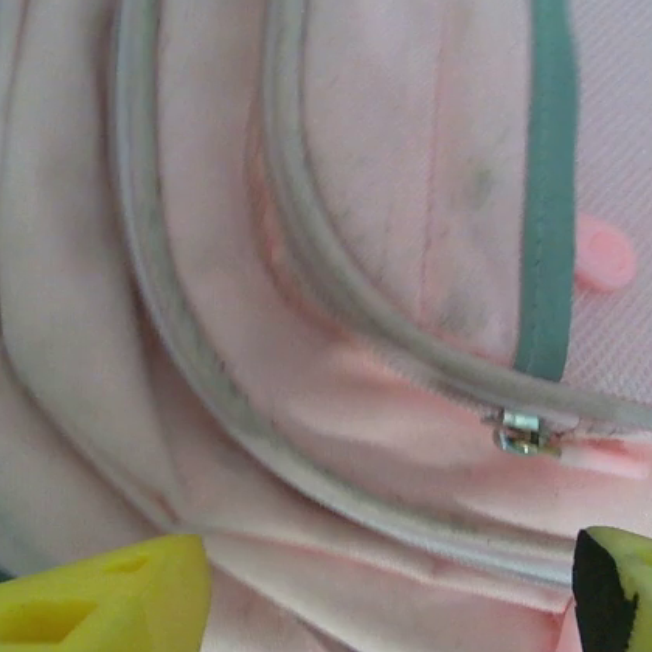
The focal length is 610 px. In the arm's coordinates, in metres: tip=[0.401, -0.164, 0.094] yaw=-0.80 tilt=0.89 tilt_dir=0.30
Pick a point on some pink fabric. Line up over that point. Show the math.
Pink fabric: at (58, 435)
Where the gripper would land: (306, 556)
Offset right in the picture ≈ -0.048 m
Offset up in the picture ≈ 0.023 m
Picture right, in the arm's axes = (cos(yaw), sin(yaw)) = (cos(-0.80), sin(-0.80)) = (0.697, -0.717)
Picture up, in the arm's axes = (-sin(yaw), cos(yaw)) = (0.717, 0.697)
Move = offset right × picture right + offset up × picture up = -0.048 × (0.697, -0.717) + 0.023 × (0.717, 0.697) = (-0.017, 0.050) m
Goal = tip + move = (0.401, -0.164) + (-0.017, 0.050) = (0.384, -0.114) m
Distance to move = √((-0.017)² + 0.050²) = 0.053 m
Lined up before moving (within 0.02 m)? 0.053 ≥ 0.02, so no
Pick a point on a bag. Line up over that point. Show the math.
Bag: at (613, 156)
Where the gripper would land: (306, 556)
Offset right in the picture ≈ 0.051 m
Offset up in the picture ≈ 0.081 m
Picture right, in the arm's axes = (cos(yaw), sin(yaw)) = (cos(-0.80), sin(-0.80)) = (0.697, -0.717)
Picture up, in the arm's axes = (-sin(yaw), cos(yaw)) = (0.717, 0.697)
Move = offset right × picture right + offset up × picture up = 0.051 × (0.697, -0.717) + 0.081 × (0.717, 0.697) = (0.094, 0.020) m
Goal = tip + move = (0.401, -0.164) + (0.094, 0.020) = (0.495, -0.144) m
Distance to move = √(0.094² + 0.020²) = 0.096 m
Lined up before moving (within 0.02 m)? 0.096 ≥ 0.02, so no
